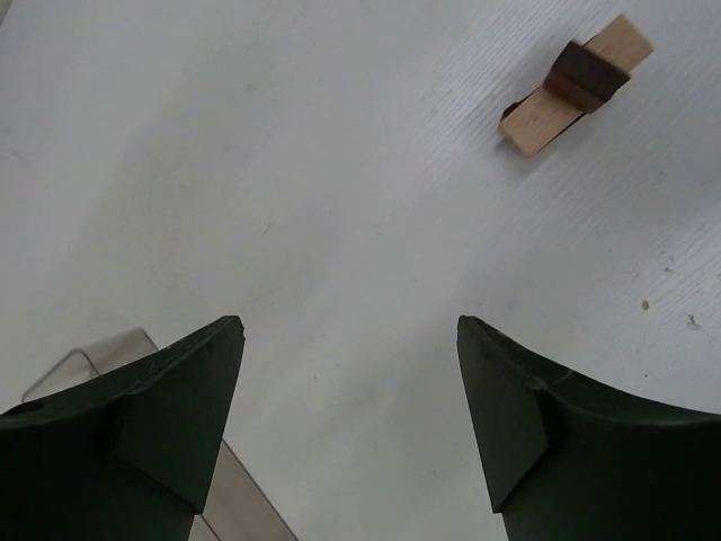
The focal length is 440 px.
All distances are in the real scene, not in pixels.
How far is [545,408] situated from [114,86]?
37.3 cm

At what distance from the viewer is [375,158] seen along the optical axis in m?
0.29

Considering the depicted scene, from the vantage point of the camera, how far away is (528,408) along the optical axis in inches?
3.27

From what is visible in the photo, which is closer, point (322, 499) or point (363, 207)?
point (363, 207)

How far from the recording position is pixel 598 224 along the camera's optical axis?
266 mm

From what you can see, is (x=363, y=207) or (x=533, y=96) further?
(x=363, y=207)

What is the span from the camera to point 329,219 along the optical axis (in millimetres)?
306

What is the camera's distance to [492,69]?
10.49 inches

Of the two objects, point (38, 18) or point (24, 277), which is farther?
point (24, 277)

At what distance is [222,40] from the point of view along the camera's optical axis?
0.993 ft

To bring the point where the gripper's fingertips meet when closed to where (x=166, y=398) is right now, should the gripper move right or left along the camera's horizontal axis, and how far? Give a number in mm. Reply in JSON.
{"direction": "left", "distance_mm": 37}

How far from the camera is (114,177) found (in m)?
0.34

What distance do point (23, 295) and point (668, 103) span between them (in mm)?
504

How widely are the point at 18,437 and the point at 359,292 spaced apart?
0.844 feet

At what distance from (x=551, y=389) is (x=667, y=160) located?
23.8cm

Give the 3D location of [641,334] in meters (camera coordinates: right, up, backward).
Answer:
(0.172, -0.036, -0.271)

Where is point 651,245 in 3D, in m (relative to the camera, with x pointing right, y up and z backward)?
(0.172, 0.019, -0.261)

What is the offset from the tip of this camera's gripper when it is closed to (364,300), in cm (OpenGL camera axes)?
(0.6, 0.0, -15.9)

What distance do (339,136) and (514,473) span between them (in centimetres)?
24.8

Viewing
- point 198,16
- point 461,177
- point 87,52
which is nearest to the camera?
point 461,177

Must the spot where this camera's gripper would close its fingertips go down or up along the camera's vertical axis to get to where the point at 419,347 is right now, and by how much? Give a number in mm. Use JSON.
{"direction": "down", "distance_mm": 33}

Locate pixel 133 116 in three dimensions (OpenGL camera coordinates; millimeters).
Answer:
(-173, 120, -328)

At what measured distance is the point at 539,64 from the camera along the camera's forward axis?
26.0cm

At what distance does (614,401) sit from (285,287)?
267 millimetres

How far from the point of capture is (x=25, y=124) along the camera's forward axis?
1.154 ft

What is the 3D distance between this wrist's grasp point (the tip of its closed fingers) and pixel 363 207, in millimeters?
162

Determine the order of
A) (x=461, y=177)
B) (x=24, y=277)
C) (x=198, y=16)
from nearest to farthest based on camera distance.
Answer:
1. (x=461, y=177)
2. (x=198, y=16)
3. (x=24, y=277)
